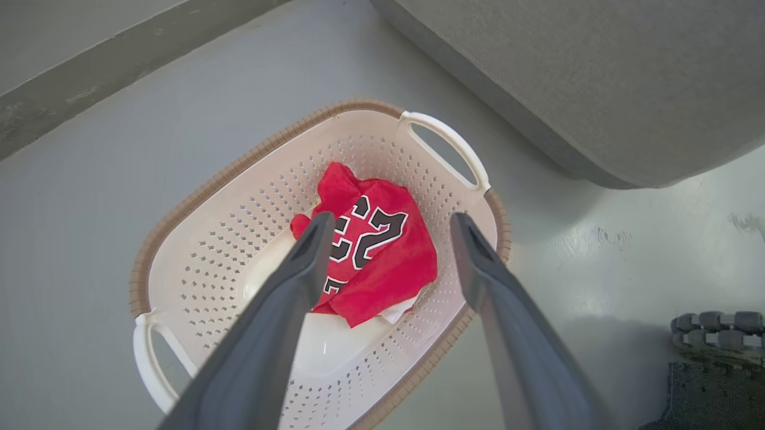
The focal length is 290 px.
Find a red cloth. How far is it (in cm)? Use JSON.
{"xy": [383, 264], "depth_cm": 29.1}
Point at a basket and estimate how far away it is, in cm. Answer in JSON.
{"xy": [205, 264], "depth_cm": 28.2}
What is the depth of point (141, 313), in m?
0.208
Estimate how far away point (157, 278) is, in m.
0.230
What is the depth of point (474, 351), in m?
0.350
